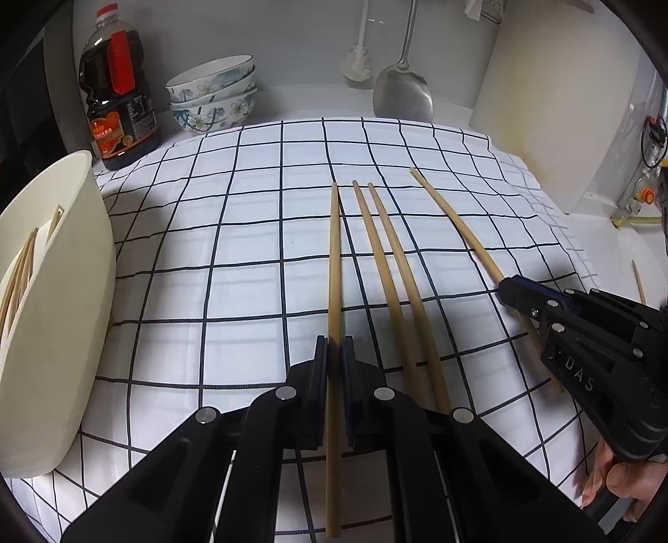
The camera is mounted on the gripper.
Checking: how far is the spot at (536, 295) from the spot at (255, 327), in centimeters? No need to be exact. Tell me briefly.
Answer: As the crow flies, the spot at (536, 295) to the spot at (255, 327) is 17 centimetres.
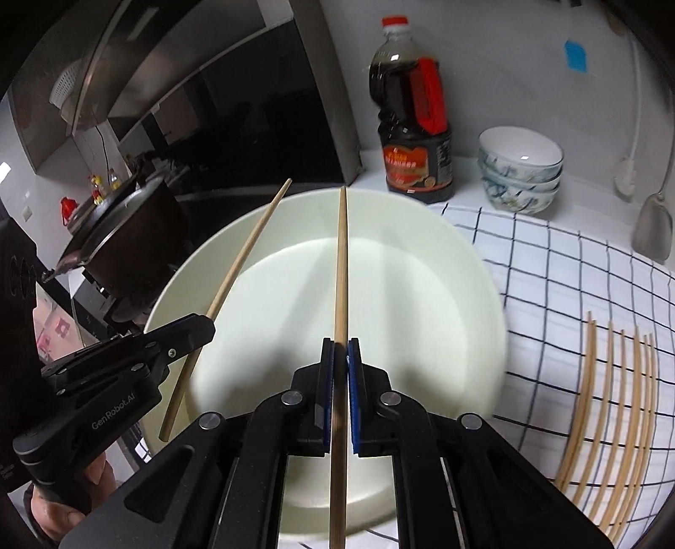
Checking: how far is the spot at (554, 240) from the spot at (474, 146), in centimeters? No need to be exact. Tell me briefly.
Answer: As the crow flies, the spot at (554, 240) to the spot at (474, 146) is 19 centimetres.
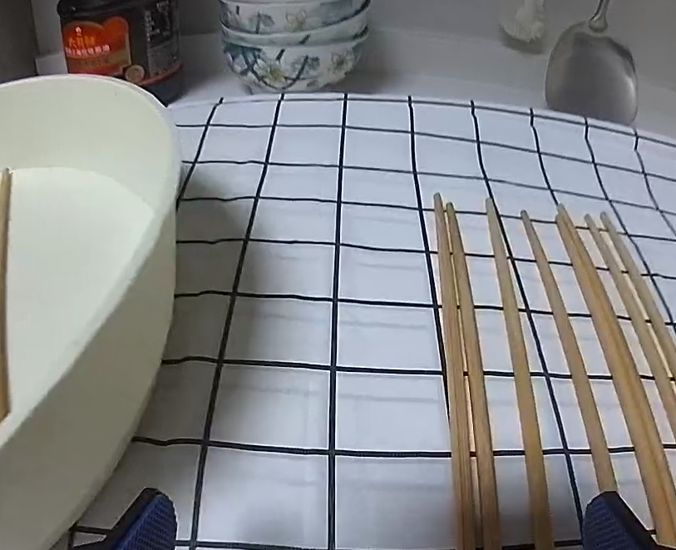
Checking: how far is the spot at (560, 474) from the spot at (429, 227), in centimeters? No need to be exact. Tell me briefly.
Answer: As the crow flies, the spot at (560, 474) to the spot at (429, 227) is 15 centimetres.
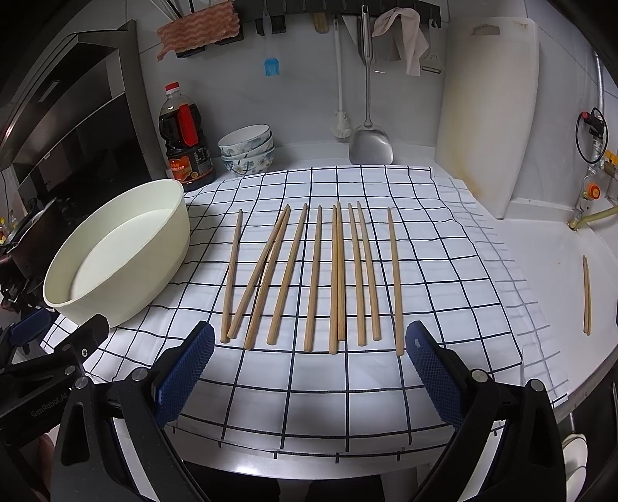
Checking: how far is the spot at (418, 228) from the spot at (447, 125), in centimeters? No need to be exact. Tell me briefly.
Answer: As the crow flies, the spot at (418, 228) to the spot at (447, 125) is 33 centimetres.
